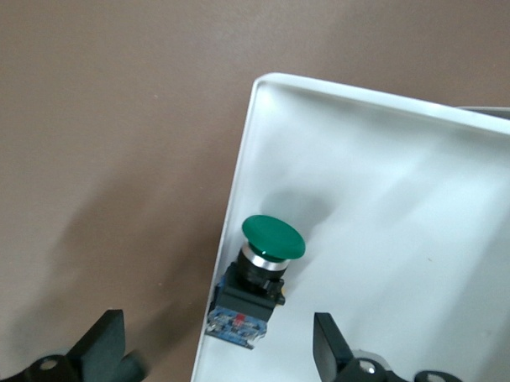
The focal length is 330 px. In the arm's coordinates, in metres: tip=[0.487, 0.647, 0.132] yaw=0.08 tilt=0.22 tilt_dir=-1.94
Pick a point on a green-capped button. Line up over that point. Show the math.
Green-capped button: pixel (273, 238)
Going straight down, the gripper lands at: (231, 278)
Gap right in the picture ≈ 0.025 m
Gap up in the picture ≈ 0.028 m
Picture right, in the arm's axes = (cos(yaw), sin(yaw)) = (cos(0.08), sin(0.08)) = (0.997, 0.080)
Picture up, in the arm's axes = (-sin(yaw), cos(yaw)) = (-0.080, 0.997)
Move = gap right * picture right + gap up * picture up = 0.025 * (0.997, 0.080) + 0.028 * (-0.080, 0.997) = (0.023, 0.030) m
New position = tip + move = (0.487, 0.647) + (0.023, 0.030) = (0.510, 0.677) m
Length of the move = sqrt(0.023^2 + 0.030^2) = 0.038 m
Lined up to begin with (within 0.02 m)? 0.038 >= 0.02, so no
